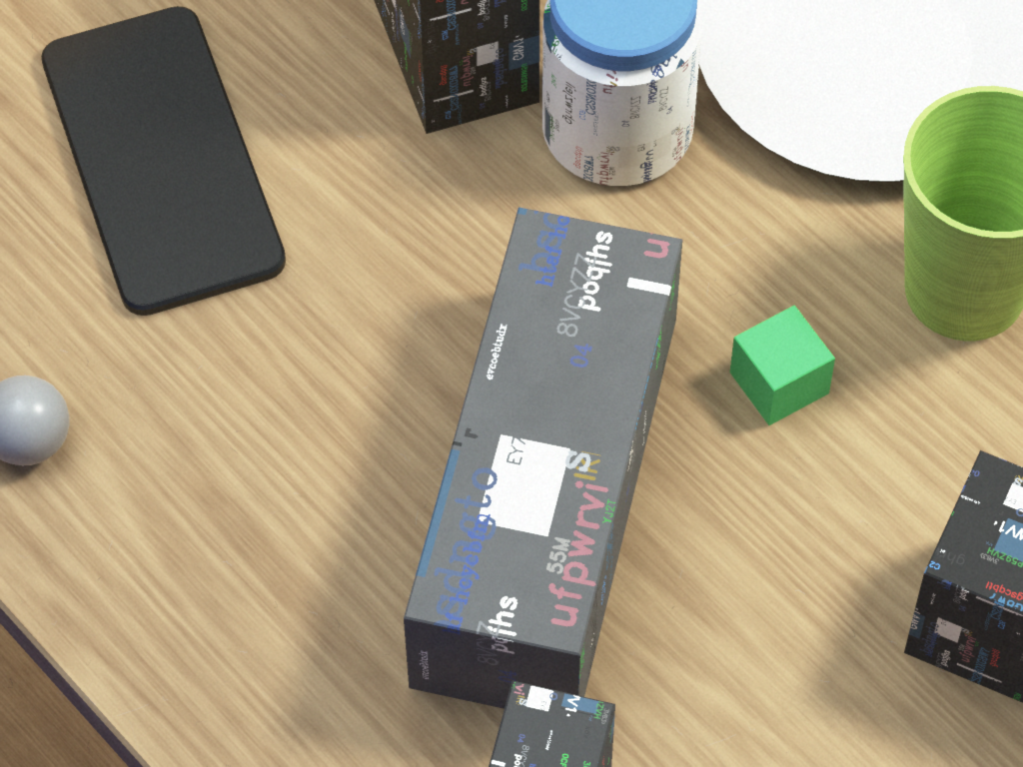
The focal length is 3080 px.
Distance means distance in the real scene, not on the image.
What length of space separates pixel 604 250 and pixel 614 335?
0.043 meters

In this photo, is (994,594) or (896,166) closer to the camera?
(994,594)

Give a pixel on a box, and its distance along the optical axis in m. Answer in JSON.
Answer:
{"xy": [543, 461], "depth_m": 1.286}

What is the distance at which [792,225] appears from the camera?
4.684 ft

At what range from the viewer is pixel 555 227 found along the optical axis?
4.409ft

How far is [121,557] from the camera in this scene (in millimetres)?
1342

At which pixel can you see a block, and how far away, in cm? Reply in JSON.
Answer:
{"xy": [781, 365], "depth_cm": 135.3}

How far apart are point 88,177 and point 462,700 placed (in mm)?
316

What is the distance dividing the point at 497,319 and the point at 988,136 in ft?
0.772

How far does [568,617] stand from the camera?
125.0 centimetres

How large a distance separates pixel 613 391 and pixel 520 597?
0.104 meters

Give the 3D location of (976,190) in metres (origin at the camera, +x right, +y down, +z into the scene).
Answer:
(0.210, -0.087, 1.390)

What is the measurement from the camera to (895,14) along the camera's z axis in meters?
1.483

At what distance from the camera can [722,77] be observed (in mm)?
1450

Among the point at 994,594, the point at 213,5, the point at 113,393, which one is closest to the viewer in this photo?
the point at 994,594

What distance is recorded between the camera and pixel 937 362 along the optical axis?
54.74 inches

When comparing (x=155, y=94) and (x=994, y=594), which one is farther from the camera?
(x=155, y=94)

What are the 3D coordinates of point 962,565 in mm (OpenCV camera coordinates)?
(184, 74, 1252)

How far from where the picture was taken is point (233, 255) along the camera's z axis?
1411 millimetres
